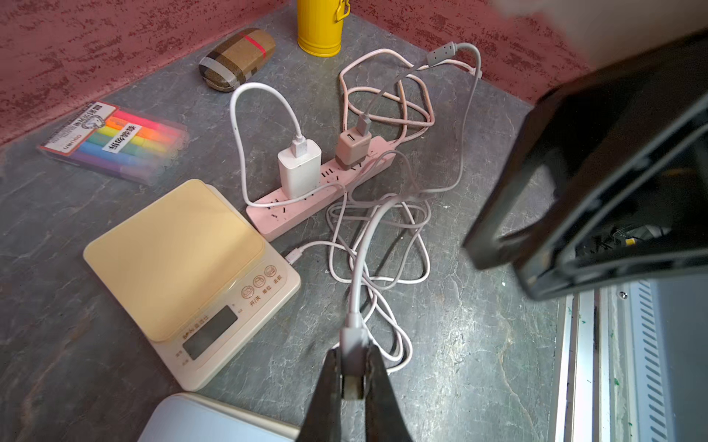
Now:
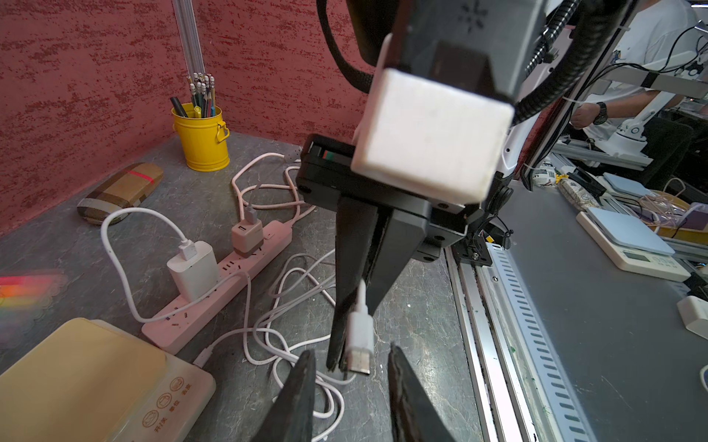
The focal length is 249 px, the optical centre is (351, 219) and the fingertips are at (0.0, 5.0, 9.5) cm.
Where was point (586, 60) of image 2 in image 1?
out of view
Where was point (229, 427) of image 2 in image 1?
[306, 325]
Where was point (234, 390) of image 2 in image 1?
[315, 295]
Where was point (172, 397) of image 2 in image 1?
[265, 281]
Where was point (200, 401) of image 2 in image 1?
[287, 294]
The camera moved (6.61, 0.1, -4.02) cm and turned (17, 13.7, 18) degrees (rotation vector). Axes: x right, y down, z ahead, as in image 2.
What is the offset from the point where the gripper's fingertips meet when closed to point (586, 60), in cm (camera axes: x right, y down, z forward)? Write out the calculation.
Match in image 1: out of view, so can't triangulate
Depth ≈ 8.9 cm
Right of the camera ≈ 8.5 cm
Down from the camera ≈ -5.4 cm
Offset = (right, down, depth) - fingertips = (8.5, -5.4, 8.9) - (0.0, 5.0, 9.5) = (8.5, -10.4, -0.6) cm
Between the fingers? no
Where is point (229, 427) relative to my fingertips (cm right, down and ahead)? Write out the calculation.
Match in image 1: (306, 325)
Lens distortion: small
With the camera's turn undone = (306, 325) rotated by (-17, -13.7, -18) degrees = (284, 463)
Parallax in x = 284 - 229 = 55 px
Pixels from centre = 284 - 351 = -67 px
Depth = (focal length · move right - pixels from centre · move ahead) / parallax = (249 · 6.61 - (-67) · (-4.02)) / 55 = (1645.89 - 269.34) / 55 = 1376.55 / 55 = 25.0 cm
Right of the camera ≈ -12.4 cm
Down from the camera ≈ 19.6 cm
Offset = (right, down, depth) - fingertips = (-12.4, 19.6, 25.0) - (0.0, 5.0, 9.5) = (-12.4, 14.6, 15.5) cm
Between the fingers? no
